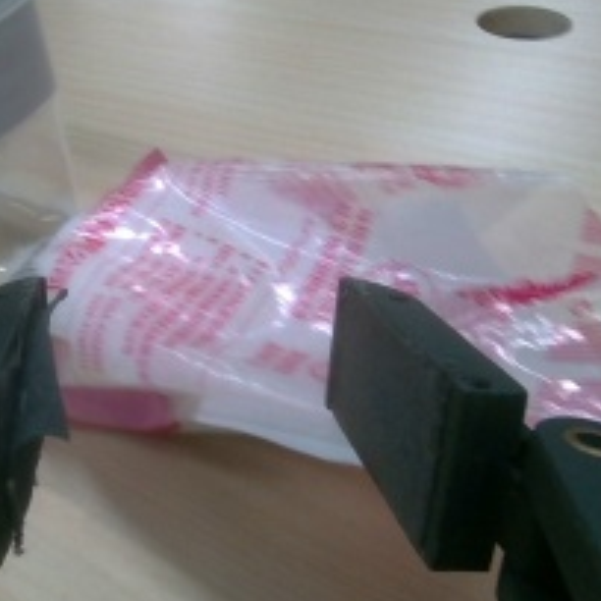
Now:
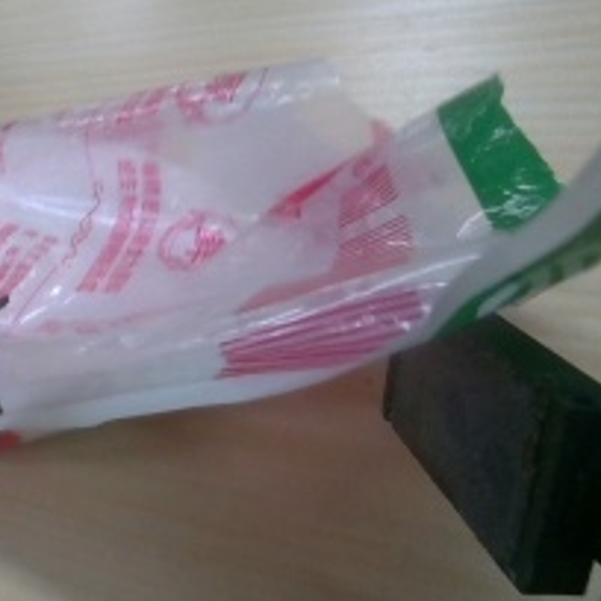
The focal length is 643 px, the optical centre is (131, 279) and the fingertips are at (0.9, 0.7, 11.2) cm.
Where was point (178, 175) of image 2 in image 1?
[386, 233]
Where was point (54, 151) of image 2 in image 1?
[276, 190]
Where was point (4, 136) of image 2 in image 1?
[233, 167]
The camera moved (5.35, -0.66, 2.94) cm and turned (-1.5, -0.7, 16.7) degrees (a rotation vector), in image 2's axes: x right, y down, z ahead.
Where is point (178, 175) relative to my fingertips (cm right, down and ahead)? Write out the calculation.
Same point in image 1: (386, 233)
Lens distortion: small
Without the rotation = (386, 233) rotated by (1.5, 0.7, -16.7) degrees = (369, 143)
Parallax in x = 369 - 178 = 191 px
Pixels from centre = 369 - 131 = 238 px
Depth = (focal length * move right - pixels from centre * move ahead) / parallax = (643 * 5.35 - 238 * 2.94) / 191 = (3440.05 - 699.72) / 191 = 2740.33 / 191 = 14.3 cm
Right of the camera = (x - centre x) * depth / focal length = (178 - 131) * 14.3 / 643 = 1.0 cm
Down from the camera = (y - centre y) * depth / focal length = (175 - 279) * 14.3 / 643 = -2.3 cm
Offset = (right, down, depth) - fingertips = (1.0, -2.3, 14.3) - (0.9, 0.7, 11.2) = (0.1, -3.0, 3.1) cm
Is that point where the fingertips would close? no
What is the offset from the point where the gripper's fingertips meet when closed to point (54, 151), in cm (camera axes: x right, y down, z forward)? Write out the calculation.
Same point in image 1: (276, 190)
Lens distortion: small
Without the rotation = (276, 190) rotated by (1.5, 0.7, -16.7) degrees = (250, 133)
Parallax in x = 250 - 54 = 196 px
Pixels from centre = 250 - 131 = 119 px
Depth = (focal length * move right - pixels from centre * move ahead) / parallax = (643 * 5.35 - 119 * 2.94) / 196 = (3440.05 - 349.86) / 196 = 3090.19 / 196 = 15.8 cm
Right of the camera = (x - centre x) * depth / focal length = (54 - 131) * 15.8 / 643 = -1.9 cm
Down from the camera = (y - centre y) * depth / focal length = (151 - 279) * 15.8 / 643 = -3.1 cm
Offset = (right, down, depth) - fingertips = (-1.9, -3.1, 15.8) - (0.9, 0.7, 11.2) = (-2.8, -3.8, 4.6) cm
Is that point where the fingertips would close? no
